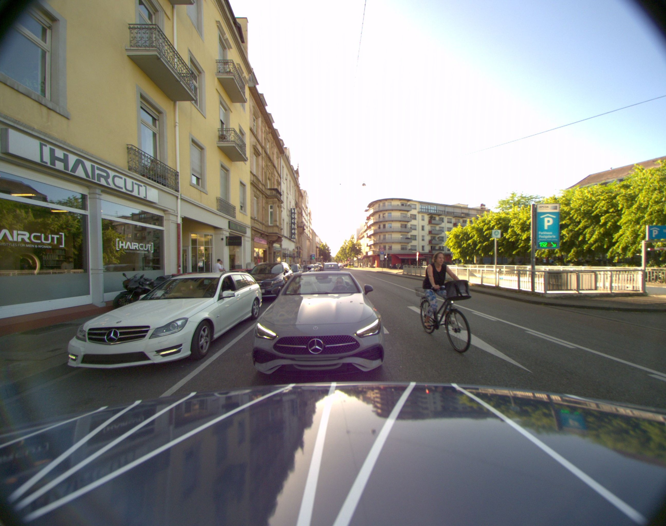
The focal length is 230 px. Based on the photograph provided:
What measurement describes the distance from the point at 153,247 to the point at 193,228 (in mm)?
4322

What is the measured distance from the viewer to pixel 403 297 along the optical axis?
36.5ft

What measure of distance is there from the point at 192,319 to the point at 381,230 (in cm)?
5967

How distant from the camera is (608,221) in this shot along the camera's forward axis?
652 inches

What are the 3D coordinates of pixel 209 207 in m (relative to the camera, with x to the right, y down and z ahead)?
(-6.80, -3.15, 12.74)

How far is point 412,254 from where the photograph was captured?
62.4 meters

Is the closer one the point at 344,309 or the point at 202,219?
the point at 344,309

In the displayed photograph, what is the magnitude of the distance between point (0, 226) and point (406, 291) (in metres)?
17.0

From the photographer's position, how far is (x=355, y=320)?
3.29 m

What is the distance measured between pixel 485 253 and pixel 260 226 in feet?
87.6

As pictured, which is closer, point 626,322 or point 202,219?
point 626,322

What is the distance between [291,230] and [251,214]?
19.0 m

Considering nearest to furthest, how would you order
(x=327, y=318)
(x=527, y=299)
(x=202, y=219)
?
(x=327, y=318)
(x=527, y=299)
(x=202, y=219)

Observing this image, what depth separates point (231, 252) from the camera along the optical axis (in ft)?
61.3

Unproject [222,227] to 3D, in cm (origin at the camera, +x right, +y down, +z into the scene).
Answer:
(-680, -233, 1421)

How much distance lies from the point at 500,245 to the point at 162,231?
106 ft

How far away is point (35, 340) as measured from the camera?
4914mm

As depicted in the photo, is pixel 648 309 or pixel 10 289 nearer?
pixel 10 289

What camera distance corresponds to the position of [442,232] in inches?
2603

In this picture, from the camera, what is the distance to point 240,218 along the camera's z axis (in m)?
16.9

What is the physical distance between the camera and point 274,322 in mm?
3316

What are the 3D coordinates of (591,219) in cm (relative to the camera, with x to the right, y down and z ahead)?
(1930, -347, 1758)

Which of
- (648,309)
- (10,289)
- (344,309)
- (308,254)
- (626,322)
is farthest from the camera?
(308,254)
